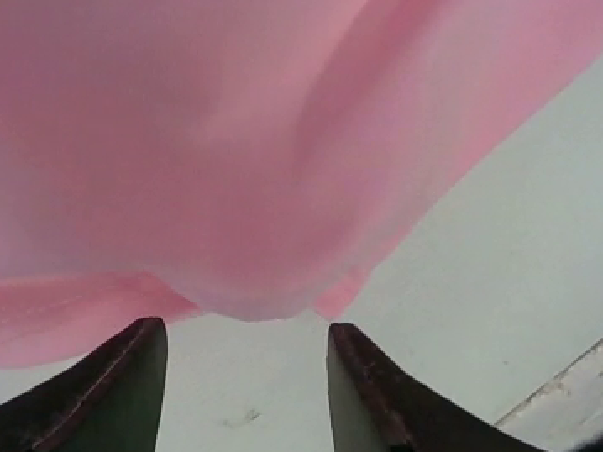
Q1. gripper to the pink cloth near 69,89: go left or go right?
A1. Should be left.

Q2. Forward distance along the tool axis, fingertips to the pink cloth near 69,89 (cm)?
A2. 7.8 centimetres in the pointing direction.

